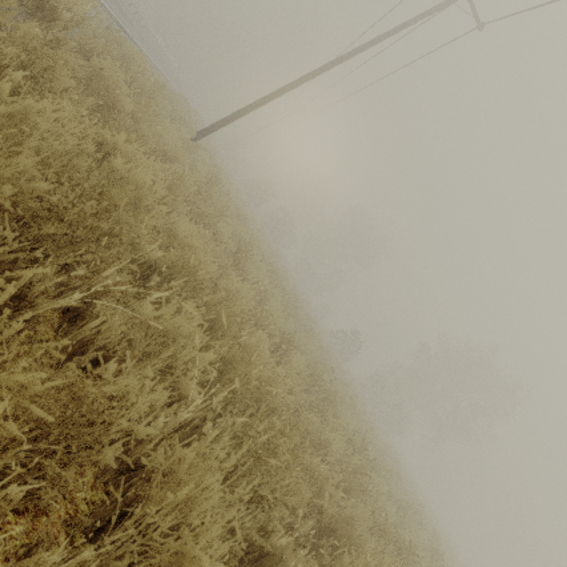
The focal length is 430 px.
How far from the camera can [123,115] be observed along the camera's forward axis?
5.91 meters

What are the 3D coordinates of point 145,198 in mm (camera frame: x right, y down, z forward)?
(-1157, -732, 3772)

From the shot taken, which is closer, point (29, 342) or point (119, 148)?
point (29, 342)

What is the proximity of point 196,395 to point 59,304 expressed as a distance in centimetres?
131

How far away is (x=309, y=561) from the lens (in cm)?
359

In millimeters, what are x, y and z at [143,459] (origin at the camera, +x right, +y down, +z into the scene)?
(-561, 718, 1853)

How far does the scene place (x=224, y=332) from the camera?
13.7 feet

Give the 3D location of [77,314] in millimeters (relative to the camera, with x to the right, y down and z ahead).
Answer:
(-1171, 174, 2623)

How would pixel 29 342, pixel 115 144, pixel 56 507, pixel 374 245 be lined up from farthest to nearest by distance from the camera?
pixel 374 245 > pixel 115 144 > pixel 29 342 > pixel 56 507

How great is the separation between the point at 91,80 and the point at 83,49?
1373 millimetres

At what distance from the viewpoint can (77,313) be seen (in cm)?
264

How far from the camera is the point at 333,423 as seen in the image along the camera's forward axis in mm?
6653

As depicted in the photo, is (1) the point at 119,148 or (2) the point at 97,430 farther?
(1) the point at 119,148

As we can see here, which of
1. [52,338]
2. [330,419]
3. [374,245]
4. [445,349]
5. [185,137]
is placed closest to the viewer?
[52,338]

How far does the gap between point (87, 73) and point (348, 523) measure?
6.13m

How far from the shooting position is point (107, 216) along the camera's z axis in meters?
2.67

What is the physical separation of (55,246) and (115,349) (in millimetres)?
643

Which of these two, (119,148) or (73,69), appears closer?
(119,148)

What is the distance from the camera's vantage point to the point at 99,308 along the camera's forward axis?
2374 mm
